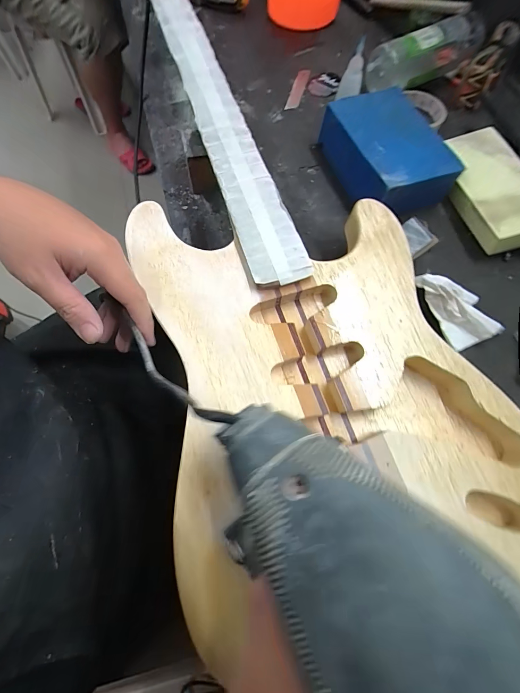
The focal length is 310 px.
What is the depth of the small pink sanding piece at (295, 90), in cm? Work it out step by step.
Edge pixels: (305, 69), (290, 110)
Actual span ≈ 6.8 cm
Span in pixels = √((305 - 290)² + (110 - 69)²) = 44 px
Depth = focal length · actual span / span in pixels = 310 · 6.8 / 44 = 47.9 cm
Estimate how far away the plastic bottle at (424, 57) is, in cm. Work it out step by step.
Edge pixels: (364, 79), (485, 31)
Actual span ≈ 19.1 cm
Span in pixels = √((485 - 364)² + (79 - 31)²) = 130 px
Depth = focal length · actual span / span in pixels = 310 · 19.1 / 130 = 45.5 cm
